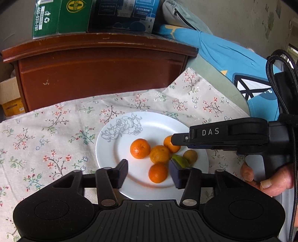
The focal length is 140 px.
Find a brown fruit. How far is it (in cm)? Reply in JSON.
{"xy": [190, 156], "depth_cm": 22.9}
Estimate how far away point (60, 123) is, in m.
0.246
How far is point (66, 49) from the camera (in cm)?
19.5
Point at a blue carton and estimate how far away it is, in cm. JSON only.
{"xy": [126, 13], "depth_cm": 36.9}
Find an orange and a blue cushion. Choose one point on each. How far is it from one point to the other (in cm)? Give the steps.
Orange: pixel (158, 172), depth ≈ 19.7 cm
Blue cushion: pixel (223, 55), depth ≈ 28.8 cm
Difference across the image ≈ 31.0 cm
Depth difference = 28.8 − 19.7 = 9.1 cm
Distance = √(difference across the image² + depth difference²) = √(31.0² + 9.1²) = 32.3 cm
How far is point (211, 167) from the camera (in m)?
0.250
